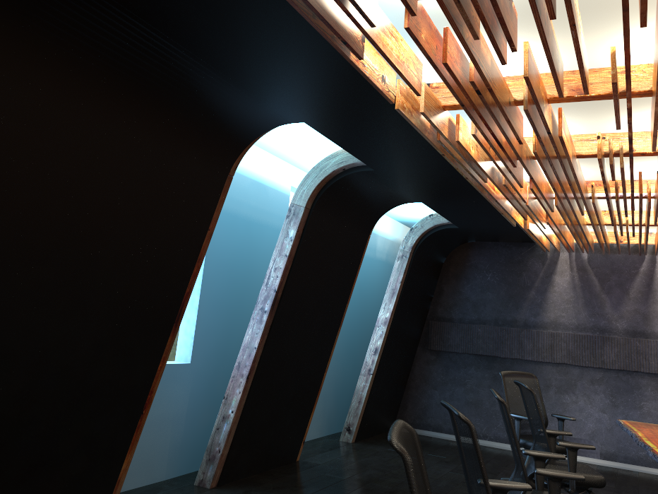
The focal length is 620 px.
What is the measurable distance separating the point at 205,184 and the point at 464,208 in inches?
149

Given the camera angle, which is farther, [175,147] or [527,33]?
[175,147]

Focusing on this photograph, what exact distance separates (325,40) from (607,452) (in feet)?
26.7

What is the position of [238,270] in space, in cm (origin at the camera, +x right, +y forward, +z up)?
(-104, 723, -26)

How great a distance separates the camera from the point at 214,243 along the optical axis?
6.81 meters

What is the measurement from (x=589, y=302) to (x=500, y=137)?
19.8 ft

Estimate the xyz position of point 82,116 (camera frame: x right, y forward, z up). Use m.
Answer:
(-1.45, 3.56, 0.76)

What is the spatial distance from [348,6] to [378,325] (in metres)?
6.91

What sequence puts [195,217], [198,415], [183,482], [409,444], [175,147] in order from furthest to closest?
[198,415]
[183,482]
[195,217]
[175,147]
[409,444]

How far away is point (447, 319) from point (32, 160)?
805cm

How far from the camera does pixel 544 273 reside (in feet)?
32.3

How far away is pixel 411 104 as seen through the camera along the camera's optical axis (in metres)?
4.07

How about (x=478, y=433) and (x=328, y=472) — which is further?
(x=478, y=433)

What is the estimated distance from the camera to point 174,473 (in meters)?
6.41

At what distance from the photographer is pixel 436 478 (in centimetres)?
749

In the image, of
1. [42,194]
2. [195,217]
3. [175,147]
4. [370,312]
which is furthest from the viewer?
[370,312]

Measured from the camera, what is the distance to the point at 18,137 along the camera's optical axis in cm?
327

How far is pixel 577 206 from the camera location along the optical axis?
687cm

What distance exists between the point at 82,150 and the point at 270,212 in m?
4.23

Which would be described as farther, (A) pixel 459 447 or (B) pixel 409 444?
(A) pixel 459 447

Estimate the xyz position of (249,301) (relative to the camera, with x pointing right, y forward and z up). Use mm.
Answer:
(-936, 7478, -628)

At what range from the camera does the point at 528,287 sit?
992 cm

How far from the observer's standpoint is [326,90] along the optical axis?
395 cm
